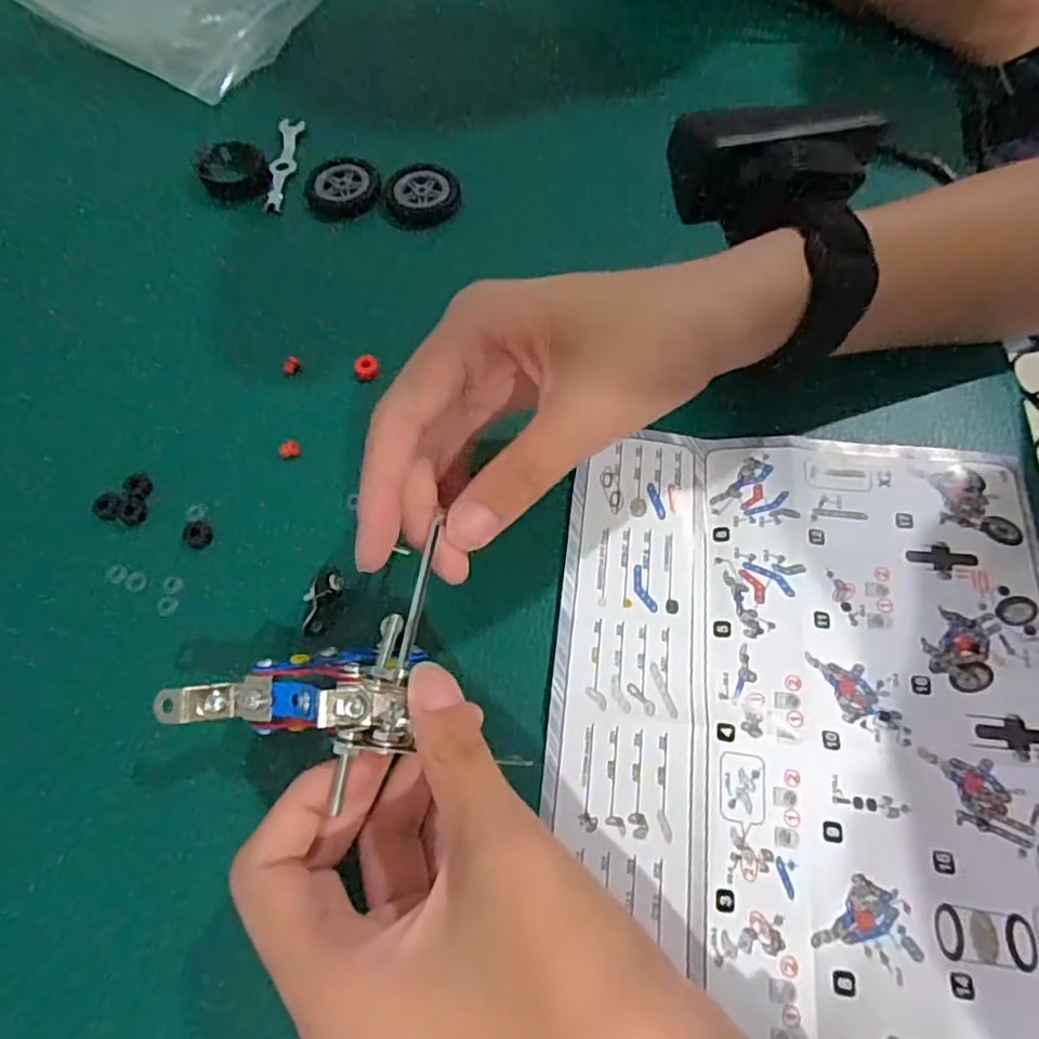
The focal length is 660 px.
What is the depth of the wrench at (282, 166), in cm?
34.8
